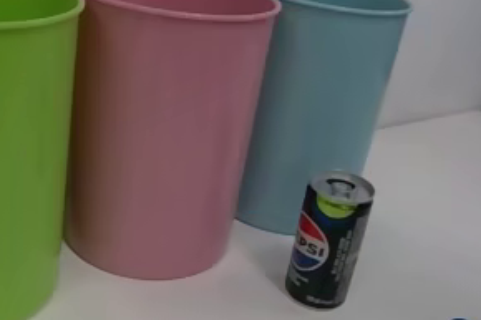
> Hey, how wide's the can at (332,226)?
49 mm
> Roughly how long would you say the can at (332,226) is?
110 mm
> Length of the straight line joining the can at (332,226) and the light blue bin at (329,60)?
150 mm
> Need the farther of the pink bin at (163,93) and the light blue bin at (329,60) from the camera.
The light blue bin
